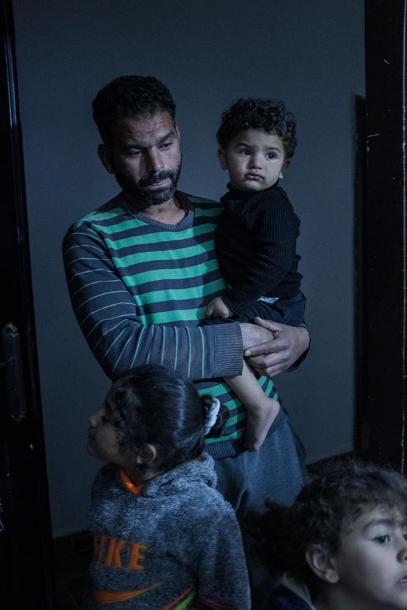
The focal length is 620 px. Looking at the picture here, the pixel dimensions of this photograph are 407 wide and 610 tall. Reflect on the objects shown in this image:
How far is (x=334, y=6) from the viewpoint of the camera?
3.52 m

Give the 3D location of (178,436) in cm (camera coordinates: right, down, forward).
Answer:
(-5, 27, 129)

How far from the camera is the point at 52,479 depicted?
2928 millimetres

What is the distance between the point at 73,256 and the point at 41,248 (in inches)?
58.5

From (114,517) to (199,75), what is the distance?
2400mm

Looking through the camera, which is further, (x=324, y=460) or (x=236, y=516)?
(x=324, y=460)

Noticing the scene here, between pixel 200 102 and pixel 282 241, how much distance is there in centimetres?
183

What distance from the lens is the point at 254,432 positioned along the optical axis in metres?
1.43

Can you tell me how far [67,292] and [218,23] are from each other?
1562mm

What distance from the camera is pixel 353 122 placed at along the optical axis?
3.65 metres

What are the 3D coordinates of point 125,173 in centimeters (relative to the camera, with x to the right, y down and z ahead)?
(-19, -31, 147)

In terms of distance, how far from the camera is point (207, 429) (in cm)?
137

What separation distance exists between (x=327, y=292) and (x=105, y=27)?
6.13 feet

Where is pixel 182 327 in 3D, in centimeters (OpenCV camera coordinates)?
(-5, 5, 136)

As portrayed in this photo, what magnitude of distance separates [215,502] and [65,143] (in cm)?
199

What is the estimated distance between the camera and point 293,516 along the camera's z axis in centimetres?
127

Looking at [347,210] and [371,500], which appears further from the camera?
[347,210]

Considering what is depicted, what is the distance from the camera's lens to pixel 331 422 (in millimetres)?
3811

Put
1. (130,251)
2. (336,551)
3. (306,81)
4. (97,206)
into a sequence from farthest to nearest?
(306,81)
(97,206)
(130,251)
(336,551)

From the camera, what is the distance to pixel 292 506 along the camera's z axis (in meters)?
1.30

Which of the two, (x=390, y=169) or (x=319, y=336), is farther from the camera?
(x=319, y=336)

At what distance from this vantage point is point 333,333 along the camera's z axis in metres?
3.72

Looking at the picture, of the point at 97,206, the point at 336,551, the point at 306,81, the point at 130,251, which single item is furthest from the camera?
the point at 306,81
